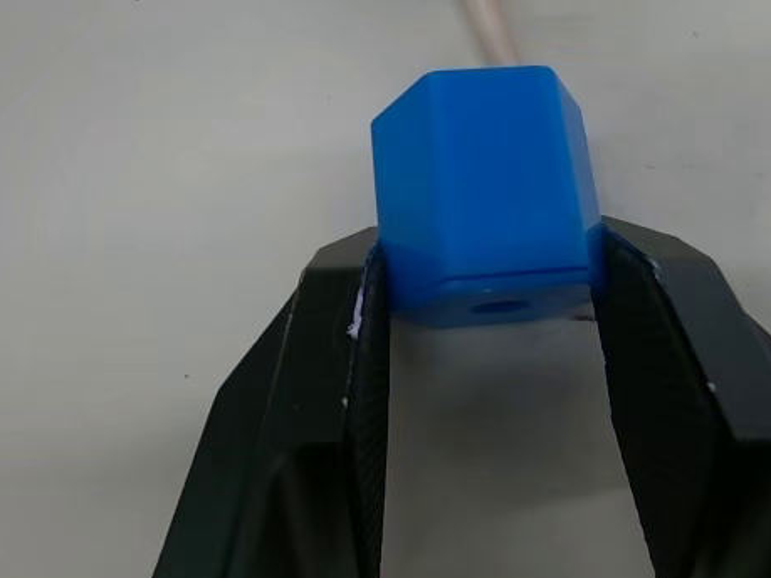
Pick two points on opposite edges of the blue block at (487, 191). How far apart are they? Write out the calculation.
Real size ≈ 3.5 cm
Edge pixels: (477, 69), (498, 323)
Size in the image = √((498 - 477)² + (323 - 69)²) = 255 px
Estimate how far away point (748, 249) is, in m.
0.10
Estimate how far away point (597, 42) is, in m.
0.12
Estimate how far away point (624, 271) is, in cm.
8.0
